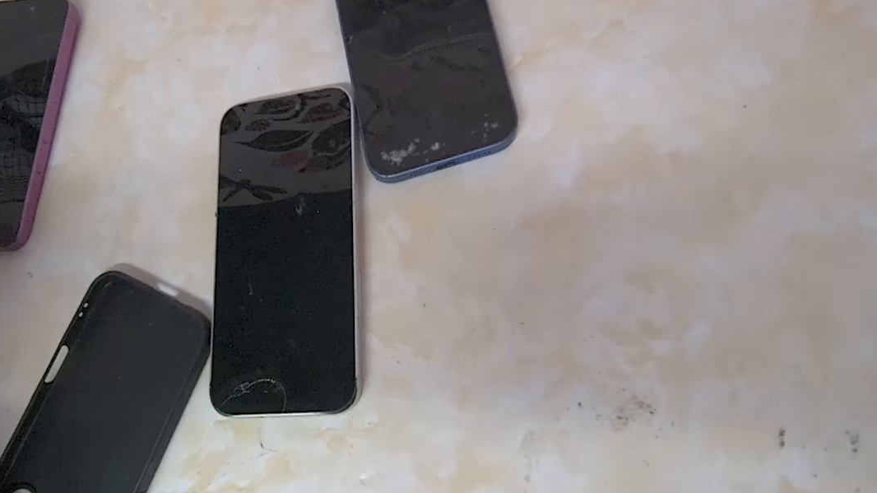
What would the white-edged phone measure tip to tip in inches? Leave out the unit. -> 5.8
Along the viewing direction, how far away is the white-edged phone in inches? Leave out the unit. -> 10.3
